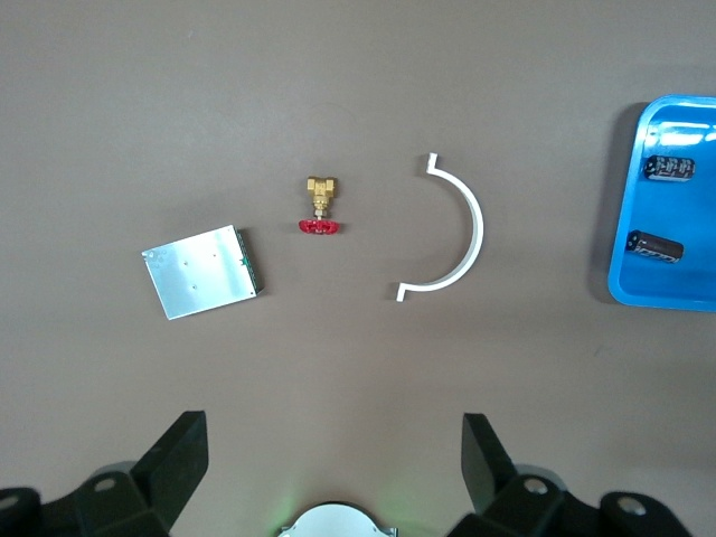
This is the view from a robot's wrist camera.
**Guess how far the dark cylindrical electrolytic capacitor @ [656, 247] is from the lens. Measure in meters. Answer in a sentence.**
The camera is 0.554 meters from the dark cylindrical electrolytic capacitor @ [656, 247].

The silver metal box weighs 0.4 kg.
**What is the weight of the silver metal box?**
0.4 kg

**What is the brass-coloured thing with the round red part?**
A small valve

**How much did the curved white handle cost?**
I can't tell its price from a photo.

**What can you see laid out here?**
There's a silver metal box, a brass valve with a red handwheel, a curved white handle, and a blue tray holding two dark cylinders, with parts of the gripper at the bottom edge.

